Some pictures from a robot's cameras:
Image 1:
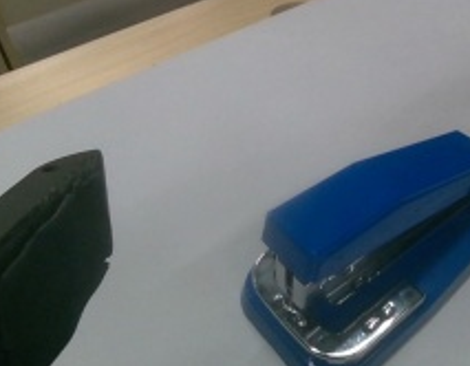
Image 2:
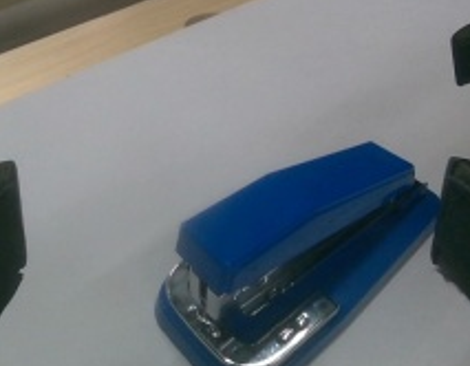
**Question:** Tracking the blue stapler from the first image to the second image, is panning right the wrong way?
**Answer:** yes

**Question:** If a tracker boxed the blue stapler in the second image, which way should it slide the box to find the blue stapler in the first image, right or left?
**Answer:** right

